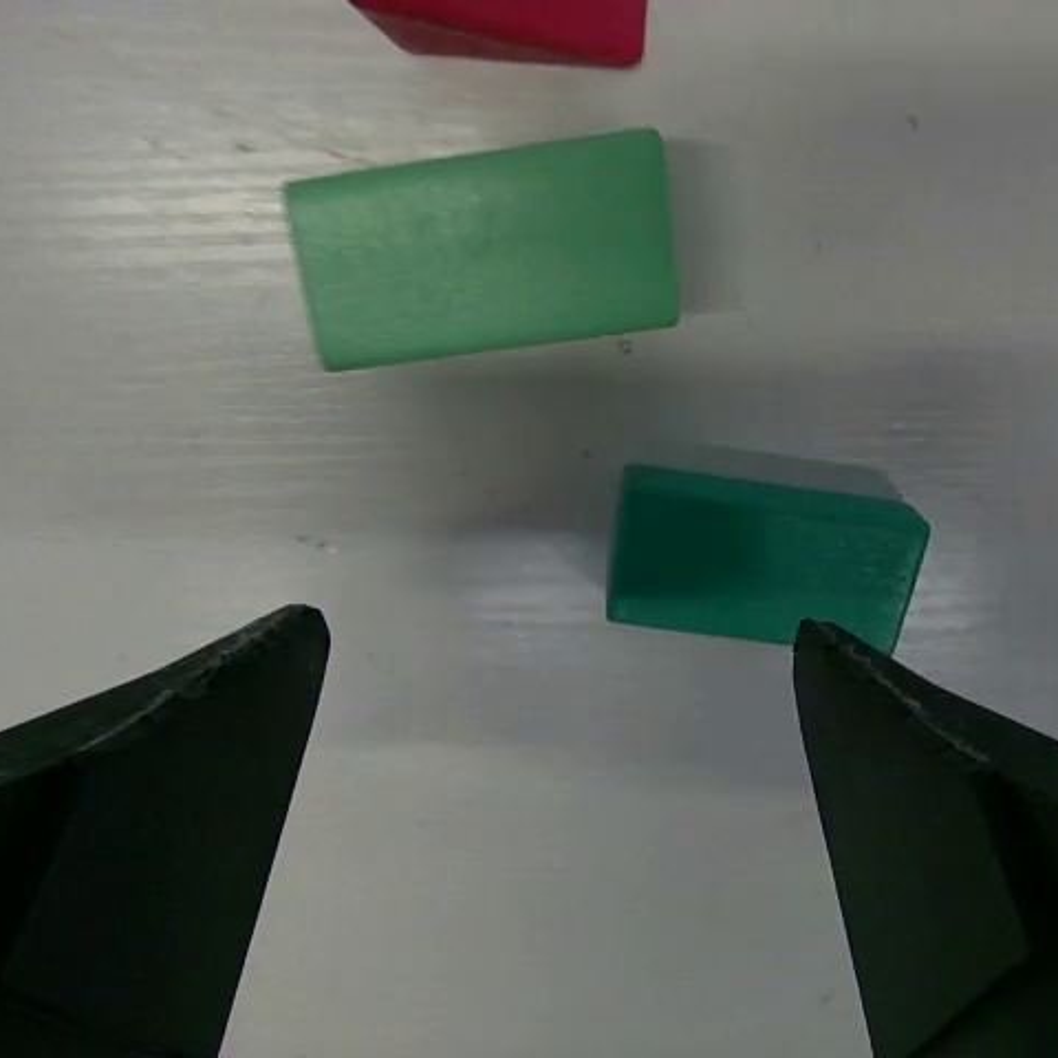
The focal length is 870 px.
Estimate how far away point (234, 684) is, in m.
0.12
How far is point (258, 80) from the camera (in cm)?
15.3
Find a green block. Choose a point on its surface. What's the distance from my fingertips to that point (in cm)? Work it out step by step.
Where the fingertips would meet: at (553, 634), depth ≈ 14.9 cm
Green block: at (536, 243), depth ≈ 13.4 cm
Forward = object depth - fingertip depth = 13.4 - 14.9 = -1.5 cm
Right of the fingertips ≈ -0.2 cm
Down from the fingertips ≈ -6.2 cm
Distance = √(forward² + right² + down²) = √((-1.5)² + (-0.2)² + (-6.2)²) = 6.4 cm
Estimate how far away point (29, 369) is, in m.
0.17
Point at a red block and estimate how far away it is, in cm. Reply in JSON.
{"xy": [512, 31], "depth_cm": 13.2}
